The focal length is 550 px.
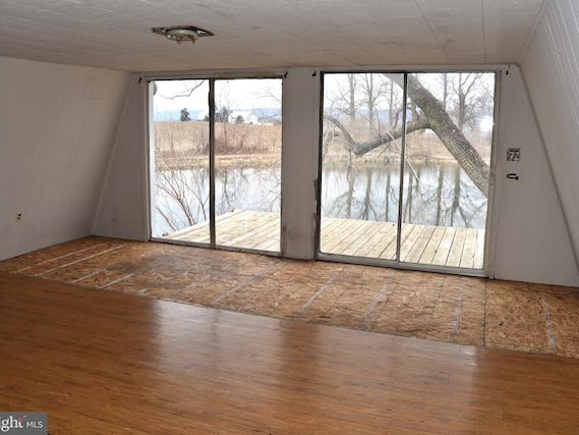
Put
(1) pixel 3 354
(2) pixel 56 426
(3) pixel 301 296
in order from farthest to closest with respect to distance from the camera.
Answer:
(3) pixel 301 296
(1) pixel 3 354
(2) pixel 56 426

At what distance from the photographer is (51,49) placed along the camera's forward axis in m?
4.88

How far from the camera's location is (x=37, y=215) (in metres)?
6.79

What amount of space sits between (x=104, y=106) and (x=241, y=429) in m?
5.08

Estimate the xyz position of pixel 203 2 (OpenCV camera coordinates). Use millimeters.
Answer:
(-471, -1172, 3031)

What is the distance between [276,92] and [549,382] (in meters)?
4.40

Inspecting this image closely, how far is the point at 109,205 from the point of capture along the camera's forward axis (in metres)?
7.72

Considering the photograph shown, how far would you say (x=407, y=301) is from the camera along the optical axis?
5206 mm

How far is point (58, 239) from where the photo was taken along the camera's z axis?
728 cm

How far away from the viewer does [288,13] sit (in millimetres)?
3308

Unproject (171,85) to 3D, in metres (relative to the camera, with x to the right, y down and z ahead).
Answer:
(-1.52, -1.71, 7.18)

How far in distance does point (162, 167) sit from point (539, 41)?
5108mm

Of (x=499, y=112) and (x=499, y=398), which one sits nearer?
(x=499, y=398)

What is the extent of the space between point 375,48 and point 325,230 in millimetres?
2576

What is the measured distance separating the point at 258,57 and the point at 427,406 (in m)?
3.65

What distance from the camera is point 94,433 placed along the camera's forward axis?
298 centimetres

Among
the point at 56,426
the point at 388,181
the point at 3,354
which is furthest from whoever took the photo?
the point at 388,181

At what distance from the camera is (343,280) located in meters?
5.82

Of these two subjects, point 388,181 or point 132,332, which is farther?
point 388,181

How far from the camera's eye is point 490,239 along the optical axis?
5936 millimetres

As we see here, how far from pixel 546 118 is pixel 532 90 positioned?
481 mm

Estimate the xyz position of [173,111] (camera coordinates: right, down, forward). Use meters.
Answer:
(-1.50, -1.37, 7.22)
